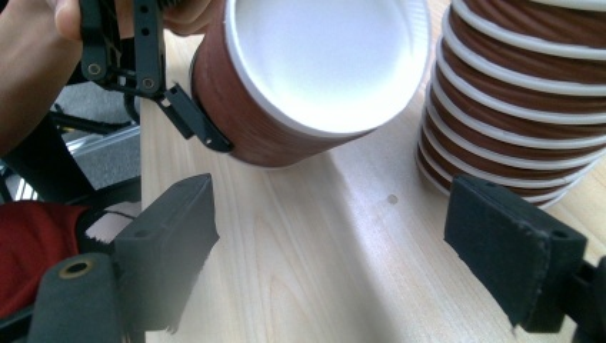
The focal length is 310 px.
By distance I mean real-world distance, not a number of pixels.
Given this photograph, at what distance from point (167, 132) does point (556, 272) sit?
25.0 centimetres

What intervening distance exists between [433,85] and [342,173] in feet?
0.249

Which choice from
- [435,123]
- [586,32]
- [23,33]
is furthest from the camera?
[23,33]

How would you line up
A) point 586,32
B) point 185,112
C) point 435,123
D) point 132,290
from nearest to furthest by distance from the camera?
1. point 132,290
2. point 586,32
3. point 185,112
4. point 435,123

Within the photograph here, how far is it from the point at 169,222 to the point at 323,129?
0.045 meters

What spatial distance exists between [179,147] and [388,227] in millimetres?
162

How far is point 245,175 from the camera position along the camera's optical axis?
0.211m

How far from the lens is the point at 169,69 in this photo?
30.0cm

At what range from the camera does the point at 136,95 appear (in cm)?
14.2

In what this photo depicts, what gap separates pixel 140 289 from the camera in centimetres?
6.4

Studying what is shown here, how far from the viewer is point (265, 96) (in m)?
0.081

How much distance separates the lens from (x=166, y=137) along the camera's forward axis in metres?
0.245

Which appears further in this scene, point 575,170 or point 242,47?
point 575,170

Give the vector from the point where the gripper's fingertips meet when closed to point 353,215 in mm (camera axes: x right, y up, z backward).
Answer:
(21, -19, -71)

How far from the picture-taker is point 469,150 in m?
0.148

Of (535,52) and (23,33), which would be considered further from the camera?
(23,33)

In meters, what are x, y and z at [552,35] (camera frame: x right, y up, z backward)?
(0.080, 0.043, -0.098)

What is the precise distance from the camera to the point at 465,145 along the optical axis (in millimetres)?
148

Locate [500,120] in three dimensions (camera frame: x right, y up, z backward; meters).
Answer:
(0.083, 0.021, -0.128)

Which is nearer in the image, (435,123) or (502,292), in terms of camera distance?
(502,292)

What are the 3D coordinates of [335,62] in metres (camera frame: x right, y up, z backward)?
(0.010, 0.032, -0.091)

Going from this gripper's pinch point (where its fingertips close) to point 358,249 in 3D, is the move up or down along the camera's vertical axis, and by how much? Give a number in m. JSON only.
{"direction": "down", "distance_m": 0.036}

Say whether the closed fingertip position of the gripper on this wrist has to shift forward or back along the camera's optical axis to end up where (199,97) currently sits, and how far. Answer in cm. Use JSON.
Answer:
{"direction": "forward", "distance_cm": 2.9}

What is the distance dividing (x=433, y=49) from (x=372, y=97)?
8.64 inches

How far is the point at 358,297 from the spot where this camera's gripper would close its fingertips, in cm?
7.3

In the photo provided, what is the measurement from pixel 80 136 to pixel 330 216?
119.2 cm

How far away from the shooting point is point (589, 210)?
166 millimetres
